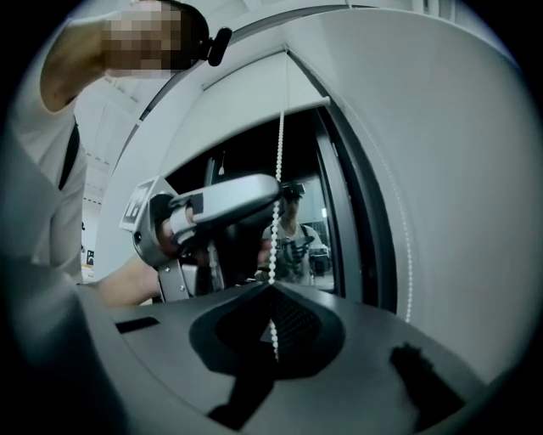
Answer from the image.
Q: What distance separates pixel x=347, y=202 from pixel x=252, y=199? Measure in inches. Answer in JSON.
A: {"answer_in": 8.4}
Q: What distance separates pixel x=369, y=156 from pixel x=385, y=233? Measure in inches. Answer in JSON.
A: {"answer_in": 5.6}
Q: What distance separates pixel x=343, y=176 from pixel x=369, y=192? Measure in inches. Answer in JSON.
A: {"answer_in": 3.1}
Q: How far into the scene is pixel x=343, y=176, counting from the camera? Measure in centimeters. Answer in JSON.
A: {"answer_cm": 25.1}
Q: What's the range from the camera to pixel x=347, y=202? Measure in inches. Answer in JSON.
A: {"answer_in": 9.2}
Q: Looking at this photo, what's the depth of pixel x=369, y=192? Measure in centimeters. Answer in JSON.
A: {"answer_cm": 18.9}
